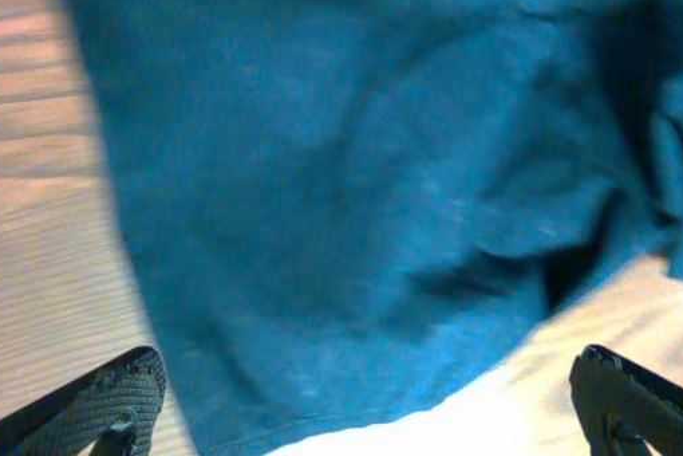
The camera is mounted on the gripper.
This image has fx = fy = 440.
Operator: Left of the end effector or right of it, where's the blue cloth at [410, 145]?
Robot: right
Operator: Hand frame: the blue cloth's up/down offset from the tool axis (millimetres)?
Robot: 7 up
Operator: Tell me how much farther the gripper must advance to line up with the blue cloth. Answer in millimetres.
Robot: 142
